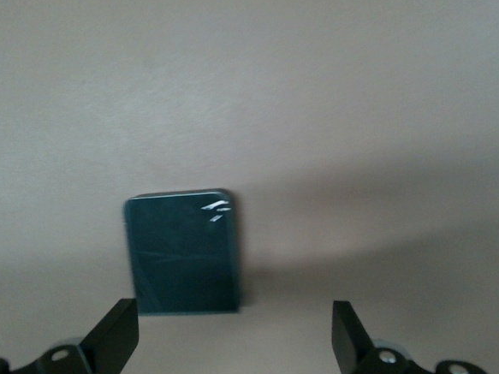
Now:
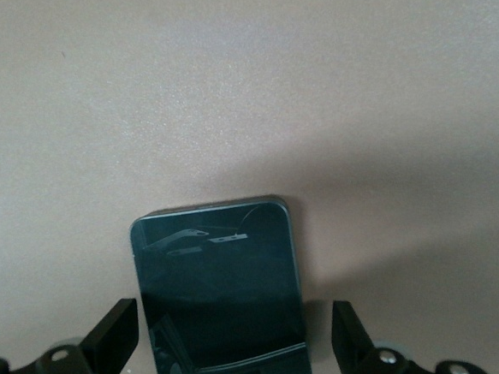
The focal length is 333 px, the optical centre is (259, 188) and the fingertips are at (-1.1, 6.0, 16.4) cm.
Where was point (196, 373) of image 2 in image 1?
[161, 310]
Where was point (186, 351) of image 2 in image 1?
[157, 297]
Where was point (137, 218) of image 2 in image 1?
[127, 198]
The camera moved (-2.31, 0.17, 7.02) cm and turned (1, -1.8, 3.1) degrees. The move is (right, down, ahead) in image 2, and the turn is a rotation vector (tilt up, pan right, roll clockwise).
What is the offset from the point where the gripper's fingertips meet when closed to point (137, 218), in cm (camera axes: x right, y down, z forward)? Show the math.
Same point in image 1: (127, 198)
Lens distortion: small
Without the rotation = (127, 198) rotated by (-1, 1.8, -3.1) degrees = (140, 210)
Disparity in y = 210 − 218 = -8 px, too small to triangulate
Estimated depth ≈ 15.2 cm
Right of the camera = (x − centre x) × depth / focal length = (137 − 259) × 15.2 / 333 = -5.6 cm
Down from the camera = (y − centre y) × depth / focal length = (218 − 188) × 15.2 / 333 = 1.4 cm
Offset = (right, down, depth) − fingertips = (-5.6, 1.4, 15.2) − (-1.1, 6.0, 16.4) = (-4.5, -4.6, -1.2) cm
Is that point where the fingertips would close? no
